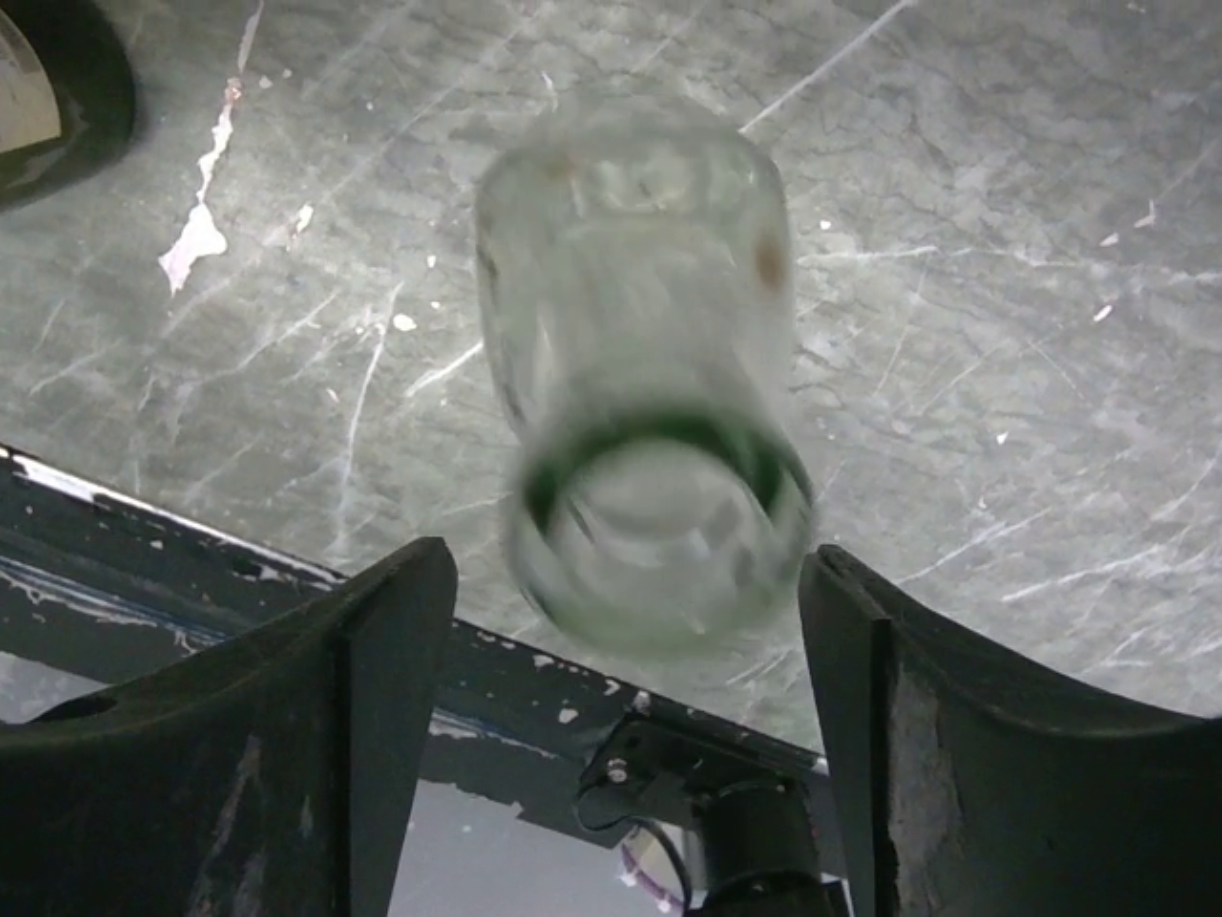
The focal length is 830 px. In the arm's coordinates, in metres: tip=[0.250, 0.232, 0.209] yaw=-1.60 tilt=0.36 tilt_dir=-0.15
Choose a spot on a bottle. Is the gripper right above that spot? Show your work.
Bottle: pixel (634, 266)
Going straight down, the gripper lands at: (622, 263)
Offset right in the image: about 0.005 m
Offset up in the image: about -0.001 m
Image right, in the arm's axes = (cos(yaw), sin(yaw)) = (cos(-1.60), sin(-1.60)) = (-0.029, -1.000)
Image up, in the arm's axes = (-sin(yaw), cos(yaw)) = (1.000, -0.029)
Move = offset right * image right + offset up * image up = 0.005 * (-0.029, -1.000) + (-0.001) * (1.000, -0.029) = (-0.001, -0.005) m
Target = tip + move = (0.250, 0.232) + (-0.001, -0.005) = (0.249, 0.227) m
Distance to move = sqrt((-0.001)^2 + (-0.005)^2) = 0.005 m
Lined up (within 0.02 m)? 0.005 < 0.02, so yes
